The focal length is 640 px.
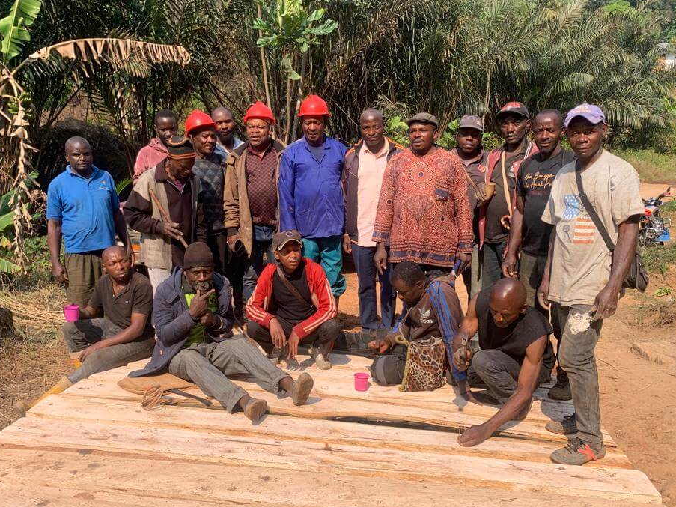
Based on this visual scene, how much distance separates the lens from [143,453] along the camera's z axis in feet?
11.7

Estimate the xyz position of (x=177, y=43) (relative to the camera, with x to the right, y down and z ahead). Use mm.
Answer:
(-2305, -3001, 9013)

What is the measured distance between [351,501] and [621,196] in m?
2.04

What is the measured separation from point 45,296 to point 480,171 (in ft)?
15.8

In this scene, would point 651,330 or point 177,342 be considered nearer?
point 177,342

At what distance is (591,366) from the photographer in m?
3.41

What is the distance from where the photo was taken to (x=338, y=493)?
3.16 m

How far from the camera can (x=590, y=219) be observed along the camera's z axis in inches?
133

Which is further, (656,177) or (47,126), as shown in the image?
(656,177)

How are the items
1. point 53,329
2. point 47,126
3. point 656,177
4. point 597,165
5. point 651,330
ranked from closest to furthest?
point 597,165 → point 53,329 → point 651,330 → point 47,126 → point 656,177

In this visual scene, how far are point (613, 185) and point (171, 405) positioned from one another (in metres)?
2.94

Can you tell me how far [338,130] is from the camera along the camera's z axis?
10734 millimetres

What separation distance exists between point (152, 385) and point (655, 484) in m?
3.42

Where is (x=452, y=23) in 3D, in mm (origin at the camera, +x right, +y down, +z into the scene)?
(2011, -4039, 11156)

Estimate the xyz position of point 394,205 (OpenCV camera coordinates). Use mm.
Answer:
(435, -367, 4876)

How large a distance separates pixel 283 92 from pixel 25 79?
3492 mm

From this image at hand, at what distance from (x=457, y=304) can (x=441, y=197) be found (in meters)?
0.90

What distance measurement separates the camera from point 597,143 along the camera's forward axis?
11.2 ft

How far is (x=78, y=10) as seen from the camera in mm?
8645

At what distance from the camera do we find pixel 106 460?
345cm

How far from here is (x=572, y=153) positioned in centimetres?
425

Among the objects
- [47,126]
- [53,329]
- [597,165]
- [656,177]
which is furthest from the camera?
[656,177]

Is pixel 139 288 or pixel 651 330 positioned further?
pixel 651 330
